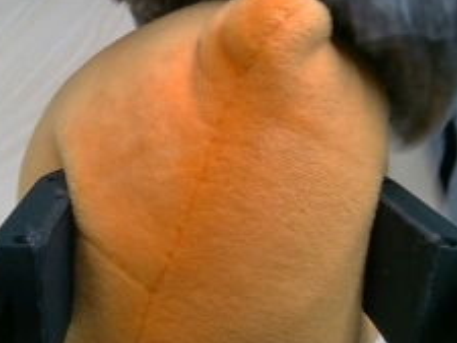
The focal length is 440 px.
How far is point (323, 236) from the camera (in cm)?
7.4
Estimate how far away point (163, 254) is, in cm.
7.5
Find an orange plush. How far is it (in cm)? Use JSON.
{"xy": [212, 130], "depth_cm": 7.4}
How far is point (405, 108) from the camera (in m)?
0.107
